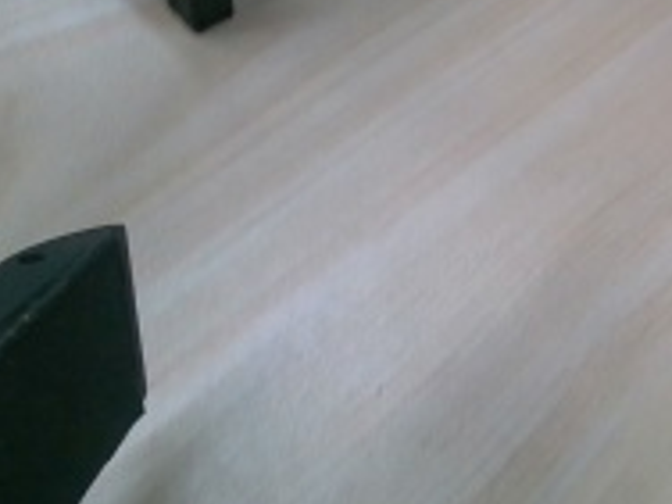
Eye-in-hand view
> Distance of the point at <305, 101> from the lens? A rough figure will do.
184 millimeters
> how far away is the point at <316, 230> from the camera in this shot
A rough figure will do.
167 millimeters
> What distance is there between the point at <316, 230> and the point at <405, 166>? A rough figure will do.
27 millimeters
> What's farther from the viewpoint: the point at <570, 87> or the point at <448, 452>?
the point at <570, 87>
